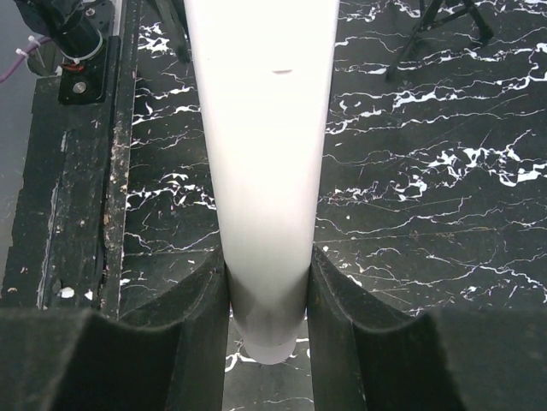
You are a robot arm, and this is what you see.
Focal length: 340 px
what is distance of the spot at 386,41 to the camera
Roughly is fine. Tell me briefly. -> Estimated at 50 cm.
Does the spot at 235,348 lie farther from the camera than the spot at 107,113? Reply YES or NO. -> NO
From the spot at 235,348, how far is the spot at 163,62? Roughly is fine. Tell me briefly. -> The distance is about 43 cm.
